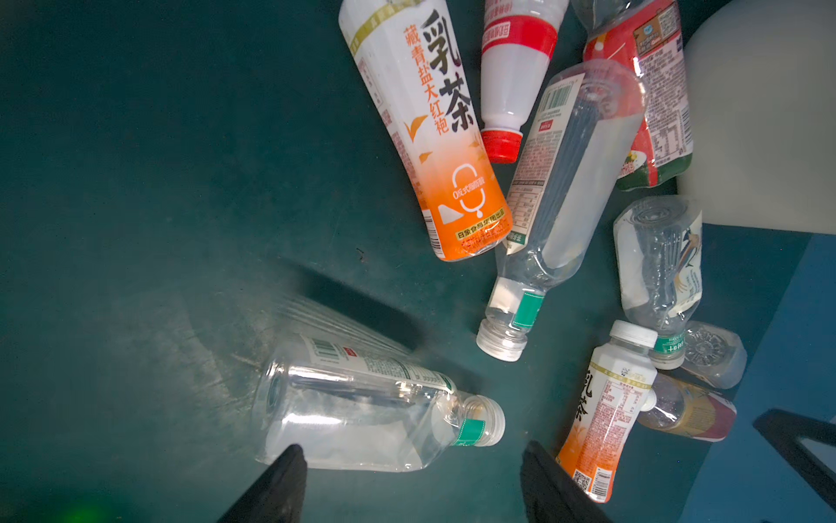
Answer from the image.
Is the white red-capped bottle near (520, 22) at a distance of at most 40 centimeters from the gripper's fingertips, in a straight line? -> yes
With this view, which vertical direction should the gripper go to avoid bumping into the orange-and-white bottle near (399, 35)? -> down
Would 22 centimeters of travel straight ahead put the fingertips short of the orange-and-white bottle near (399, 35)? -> no
